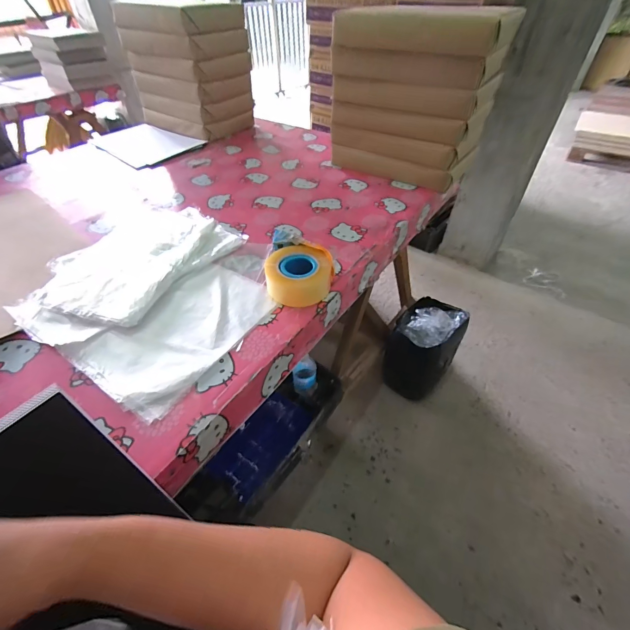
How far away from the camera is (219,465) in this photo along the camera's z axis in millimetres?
916

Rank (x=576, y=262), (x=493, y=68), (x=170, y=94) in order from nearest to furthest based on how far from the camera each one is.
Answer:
(x=493, y=68)
(x=170, y=94)
(x=576, y=262)

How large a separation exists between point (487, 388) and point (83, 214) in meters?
1.61

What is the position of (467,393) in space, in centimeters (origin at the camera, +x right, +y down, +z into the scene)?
(65.5, 33.7, 141.9)

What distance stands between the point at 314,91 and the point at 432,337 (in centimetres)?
162.5

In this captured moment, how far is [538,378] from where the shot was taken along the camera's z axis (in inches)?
57.97

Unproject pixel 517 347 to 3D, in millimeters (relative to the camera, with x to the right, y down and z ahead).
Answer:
(957, 154, 1557)

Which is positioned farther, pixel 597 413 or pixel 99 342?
pixel 597 413

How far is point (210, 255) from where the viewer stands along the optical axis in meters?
0.71

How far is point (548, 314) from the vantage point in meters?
1.71

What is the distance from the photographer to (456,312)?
4.203ft

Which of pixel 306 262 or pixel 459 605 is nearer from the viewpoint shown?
pixel 306 262

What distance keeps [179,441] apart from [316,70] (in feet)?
6.90

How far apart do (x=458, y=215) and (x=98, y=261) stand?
175.2 cm

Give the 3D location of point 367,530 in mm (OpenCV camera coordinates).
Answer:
(175, 712, 1091)

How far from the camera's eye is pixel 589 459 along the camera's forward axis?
48.21 inches

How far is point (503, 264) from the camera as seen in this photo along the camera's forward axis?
208.0 centimetres

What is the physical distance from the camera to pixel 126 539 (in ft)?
0.68

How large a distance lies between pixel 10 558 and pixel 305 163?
110.3 cm

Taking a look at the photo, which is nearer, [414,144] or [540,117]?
[414,144]

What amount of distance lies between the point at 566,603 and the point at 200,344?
1.25 meters

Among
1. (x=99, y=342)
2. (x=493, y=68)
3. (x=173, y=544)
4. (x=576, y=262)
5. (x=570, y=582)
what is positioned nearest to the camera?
(x=173, y=544)

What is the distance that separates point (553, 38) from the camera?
1.22 m
